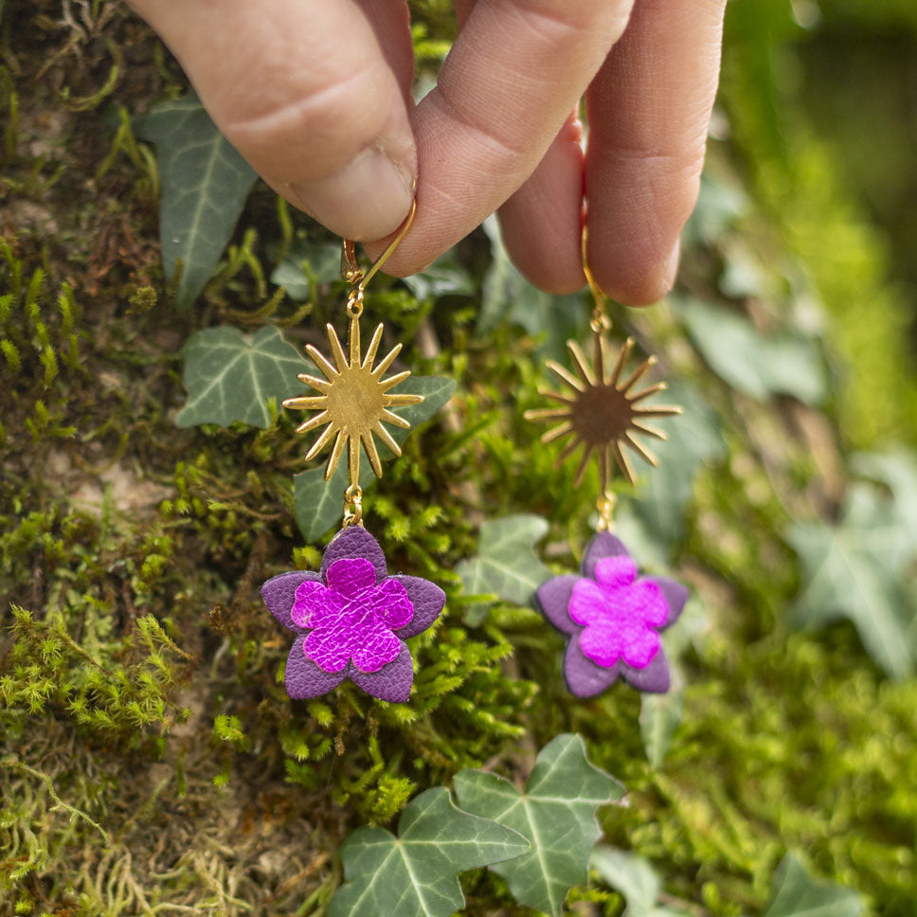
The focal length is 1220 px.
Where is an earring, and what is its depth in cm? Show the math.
Pixel: (352, 562)
Edge pixels: (352, 243), (352, 679)
Size in pixels = 679 − 243 = 436 px
True size ≈ 5.6 cm
Depth = focal length × true size ÷ size in pixels = 1220 × 5.6 ÷ 436 = 15.7 cm
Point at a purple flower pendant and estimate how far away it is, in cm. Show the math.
Pixel: (352, 620)
Edge pixels: (335, 687), (360, 526)
Size in pixels = √((360 − 335)² + (687 − 526)²) = 163 px
True size ≈ 2.1 cm
Depth = focal length × true size ÷ size in pixels = 1220 × 2.1 ÷ 163 = 15.7 cm
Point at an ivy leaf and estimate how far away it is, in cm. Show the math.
Pixel: (193, 190)
Edge pixels: (188, 96), (195, 298)
Size in pixels = √((195 − 188)² + (298 − 96)²) = 202 px
True size ≈ 2.8 cm
Depth = focal length × true size ÷ size in pixels = 1220 × 2.8 ÷ 202 = 16.9 cm
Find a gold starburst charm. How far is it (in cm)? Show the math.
Pixel: (351, 400)
Edge pixels: (351, 485), (361, 301)
Size in pixels = √((361 − 351)² + (485 − 301)²) = 184 px
True size ≈ 2.5 cm
Depth = focal length × true size ÷ size in pixels = 1220 × 2.5 ÷ 184 = 16.6 cm
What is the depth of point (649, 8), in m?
0.162
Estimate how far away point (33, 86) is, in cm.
17.2
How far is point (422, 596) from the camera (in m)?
0.156
